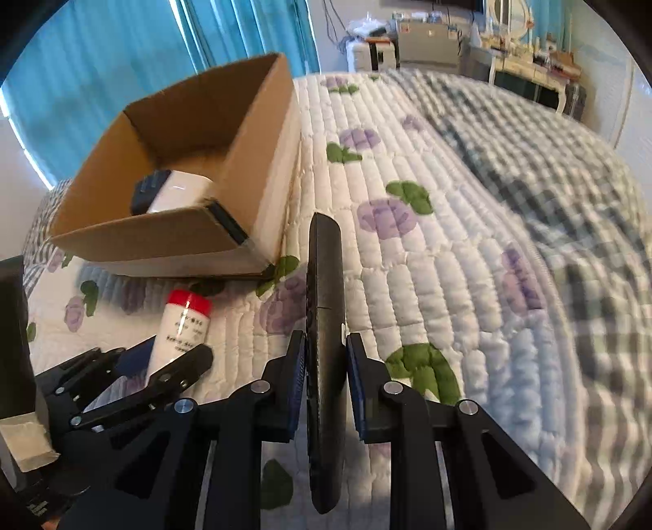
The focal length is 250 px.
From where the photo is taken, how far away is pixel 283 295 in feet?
0.566

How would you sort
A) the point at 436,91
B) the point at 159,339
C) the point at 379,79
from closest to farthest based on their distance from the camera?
the point at 159,339, the point at 436,91, the point at 379,79

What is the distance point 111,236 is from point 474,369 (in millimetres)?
228

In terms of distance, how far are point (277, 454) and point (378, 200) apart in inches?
7.60

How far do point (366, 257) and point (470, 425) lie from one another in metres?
0.122

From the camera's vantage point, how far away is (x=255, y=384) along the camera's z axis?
76mm

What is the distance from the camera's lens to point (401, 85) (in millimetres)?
285

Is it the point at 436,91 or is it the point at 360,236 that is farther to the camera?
the point at 436,91

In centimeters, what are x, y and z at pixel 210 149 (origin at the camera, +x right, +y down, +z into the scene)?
(-14.7, -15.8, 26.6)

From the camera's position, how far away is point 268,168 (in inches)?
6.13

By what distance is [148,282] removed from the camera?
21.5cm

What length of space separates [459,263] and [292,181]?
6.28 inches

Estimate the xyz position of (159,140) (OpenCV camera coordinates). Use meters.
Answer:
(-0.219, -0.176, 0.242)

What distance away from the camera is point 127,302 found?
0.681 feet

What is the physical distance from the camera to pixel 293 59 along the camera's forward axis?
55.53 inches

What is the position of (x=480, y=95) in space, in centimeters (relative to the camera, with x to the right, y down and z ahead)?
(21.9, -25.3, 23.7)

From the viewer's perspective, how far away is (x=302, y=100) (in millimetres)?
290

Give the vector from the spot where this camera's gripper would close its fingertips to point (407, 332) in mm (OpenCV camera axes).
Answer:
(44, -4, 1)

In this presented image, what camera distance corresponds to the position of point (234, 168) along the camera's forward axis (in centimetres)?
11.3

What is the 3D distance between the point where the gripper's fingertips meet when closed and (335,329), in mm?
24

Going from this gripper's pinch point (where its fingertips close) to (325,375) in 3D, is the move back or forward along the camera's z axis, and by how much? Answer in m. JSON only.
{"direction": "back", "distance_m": 0.035}

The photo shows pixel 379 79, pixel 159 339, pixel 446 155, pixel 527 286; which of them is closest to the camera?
pixel 527 286

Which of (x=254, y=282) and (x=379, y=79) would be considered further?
(x=379, y=79)

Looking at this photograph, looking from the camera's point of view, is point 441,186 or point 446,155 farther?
point 446,155

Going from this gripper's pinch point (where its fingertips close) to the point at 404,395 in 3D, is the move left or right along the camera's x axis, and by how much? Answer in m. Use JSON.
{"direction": "right", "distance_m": 0.024}

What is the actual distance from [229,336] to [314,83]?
0.367 metres

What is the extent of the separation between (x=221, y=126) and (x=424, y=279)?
274mm
